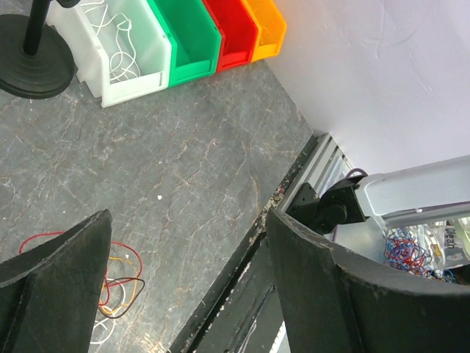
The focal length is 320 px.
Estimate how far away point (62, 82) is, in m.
0.412
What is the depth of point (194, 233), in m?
0.482
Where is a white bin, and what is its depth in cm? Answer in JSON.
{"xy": [91, 40], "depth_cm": 38.4}
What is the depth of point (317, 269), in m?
0.090
